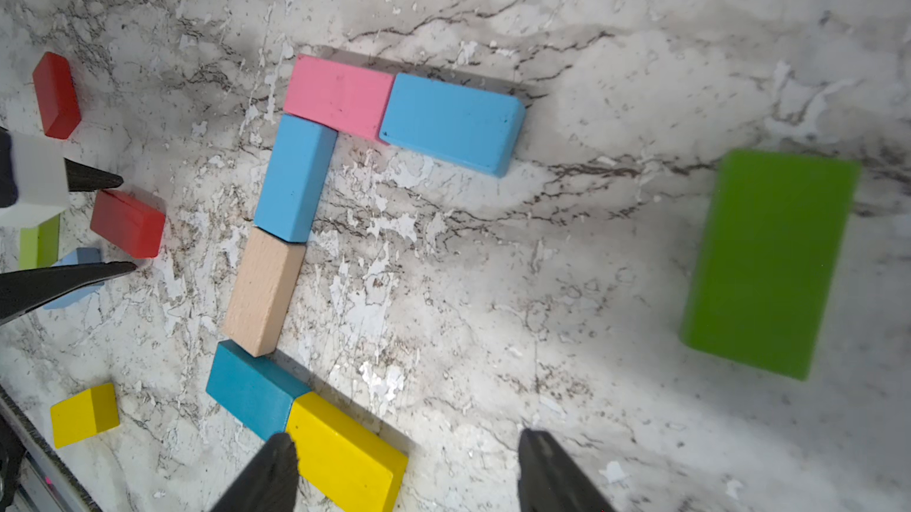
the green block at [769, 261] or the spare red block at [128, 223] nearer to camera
green block
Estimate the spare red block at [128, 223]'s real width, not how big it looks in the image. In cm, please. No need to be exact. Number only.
4
